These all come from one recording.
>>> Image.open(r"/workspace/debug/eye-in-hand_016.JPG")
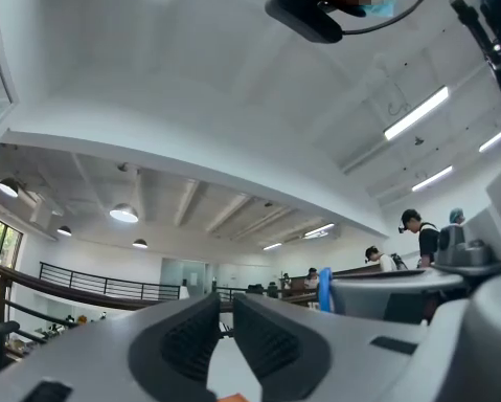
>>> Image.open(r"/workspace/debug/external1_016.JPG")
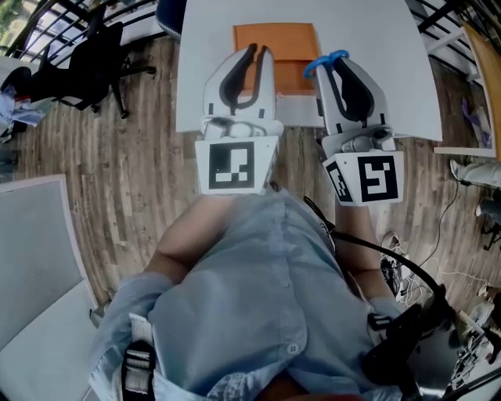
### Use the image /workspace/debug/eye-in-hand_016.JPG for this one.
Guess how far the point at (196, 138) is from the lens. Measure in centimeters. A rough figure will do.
155

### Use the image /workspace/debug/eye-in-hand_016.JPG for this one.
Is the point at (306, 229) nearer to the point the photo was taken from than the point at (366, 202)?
No.

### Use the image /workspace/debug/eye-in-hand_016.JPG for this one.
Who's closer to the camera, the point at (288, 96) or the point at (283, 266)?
point at (288, 96)

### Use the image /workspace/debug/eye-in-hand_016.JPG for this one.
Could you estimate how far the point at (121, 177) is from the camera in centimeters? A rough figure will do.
325

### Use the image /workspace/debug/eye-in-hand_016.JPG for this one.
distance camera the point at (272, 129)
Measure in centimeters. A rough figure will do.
252

